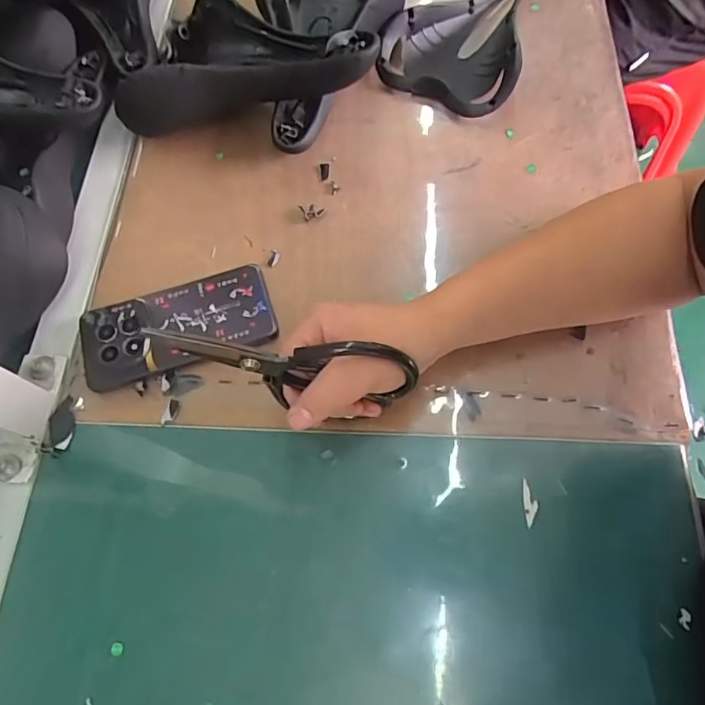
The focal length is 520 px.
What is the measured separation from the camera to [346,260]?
1.534 ft

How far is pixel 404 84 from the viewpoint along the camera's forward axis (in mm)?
541

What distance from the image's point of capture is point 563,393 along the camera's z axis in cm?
40.9

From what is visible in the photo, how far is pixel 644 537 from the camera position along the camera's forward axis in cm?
35.4

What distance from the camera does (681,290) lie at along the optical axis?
37.9 cm

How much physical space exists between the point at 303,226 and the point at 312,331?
0.166 m

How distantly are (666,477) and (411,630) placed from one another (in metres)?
0.208

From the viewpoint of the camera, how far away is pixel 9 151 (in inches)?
19.89

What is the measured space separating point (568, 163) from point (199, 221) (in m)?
0.357

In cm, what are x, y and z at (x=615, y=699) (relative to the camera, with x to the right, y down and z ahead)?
(16.5, 21.7, 32.2)

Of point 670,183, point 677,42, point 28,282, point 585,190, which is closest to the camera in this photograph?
point 670,183

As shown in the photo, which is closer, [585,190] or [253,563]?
[253,563]

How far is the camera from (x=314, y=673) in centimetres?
34.5

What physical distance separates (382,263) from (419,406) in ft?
0.455

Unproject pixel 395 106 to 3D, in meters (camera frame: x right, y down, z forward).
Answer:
(0.045, -0.256, 0.537)

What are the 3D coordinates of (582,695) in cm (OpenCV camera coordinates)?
(14.5, 21.7, 32.6)

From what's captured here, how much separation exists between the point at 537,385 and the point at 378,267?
0.561ft

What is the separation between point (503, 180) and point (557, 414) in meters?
0.235

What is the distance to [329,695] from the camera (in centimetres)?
34.0

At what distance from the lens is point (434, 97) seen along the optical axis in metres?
0.538

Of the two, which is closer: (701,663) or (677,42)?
(701,663)

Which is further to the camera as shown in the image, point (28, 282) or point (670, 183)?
point (28, 282)

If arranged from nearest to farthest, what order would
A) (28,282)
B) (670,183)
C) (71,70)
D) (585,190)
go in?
(670,183) < (28,282) < (585,190) < (71,70)
